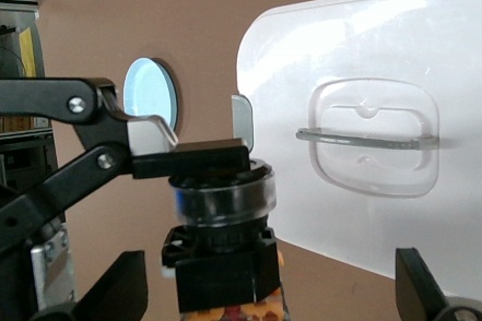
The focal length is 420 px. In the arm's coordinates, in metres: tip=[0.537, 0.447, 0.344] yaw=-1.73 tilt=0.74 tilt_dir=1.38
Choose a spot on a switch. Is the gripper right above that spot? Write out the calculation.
Switch: pixel (221, 260)
Going straight down, the gripper lands at: (457, 167)
Gap right in the picture ≈ 0.017 m, ignoring height (the point only appears left of the landing spot because of the viewpoint)
Gap up in the picture ≈ 0.018 m, ignoring height (the point only appears below the landing spot because of the viewpoint)
Picture right, in the arm's axes = (cos(yaw), sin(yaw)) = (cos(-1.73), sin(-1.73)) = (-0.159, -0.987)
Picture up, in the arm's axes = (-sin(yaw), cos(yaw)) = (0.987, -0.159)
Move = gap right · picture right + gap up · picture up = 0.017 · (-0.159, -0.987) + 0.018 · (0.987, -0.159) = (0.015, -0.020) m
Goal = tip + move = (0.537, 0.447) + (0.015, -0.020) = (0.552, 0.427) m
Length of the move = √(0.015² + (-0.020)²) = 0.025 m
Lined up (within 0.02 m)? 0.025 ≥ 0.02, so no
